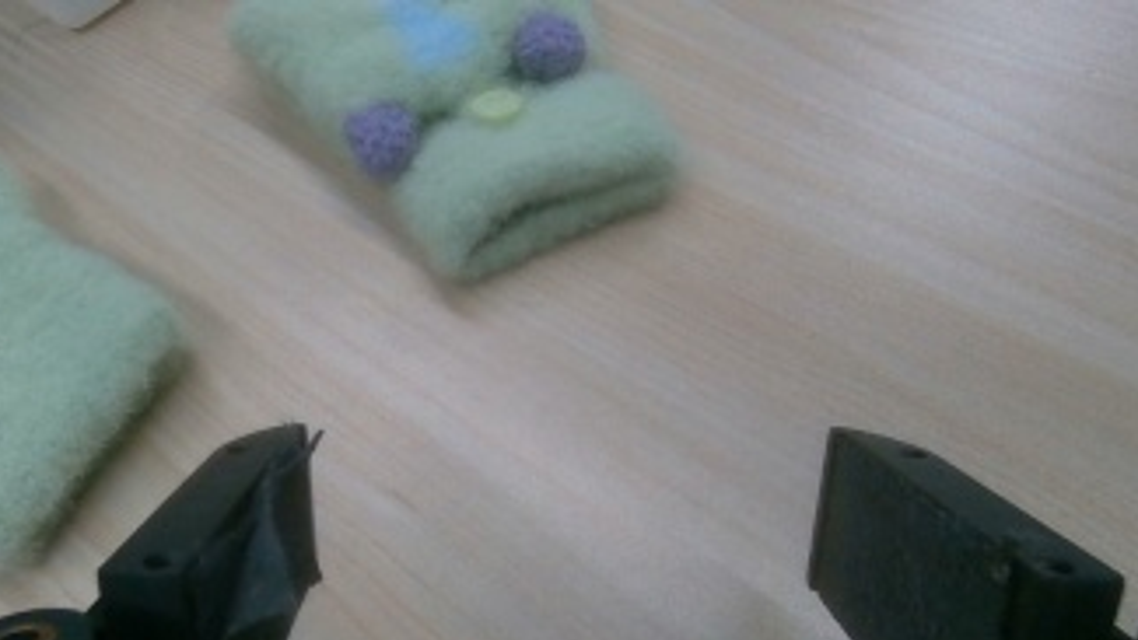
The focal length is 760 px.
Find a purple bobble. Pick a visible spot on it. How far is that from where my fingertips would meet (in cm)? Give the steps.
Where the fingertips would meet: pixel (552, 463), depth ≈ 11.2 cm
Purple bobble: pixel (547, 36), depth ≈ 16.6 cm
Forward = object depth - fingertip depth = 16.6 - 11.2 = 5.4 cm
Right of the fingertips ≈ 0.3 cm
Down from the fingertips ≈ -9.0 cm
Distance = sqrt(forward^2 + right^2 + down^2) = sqrt(5.4^2 + 0.3^2 + (-9.0)^2) = 10.5 cm
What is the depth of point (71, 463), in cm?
14.1
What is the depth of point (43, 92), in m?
0.215
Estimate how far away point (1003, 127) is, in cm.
16.2
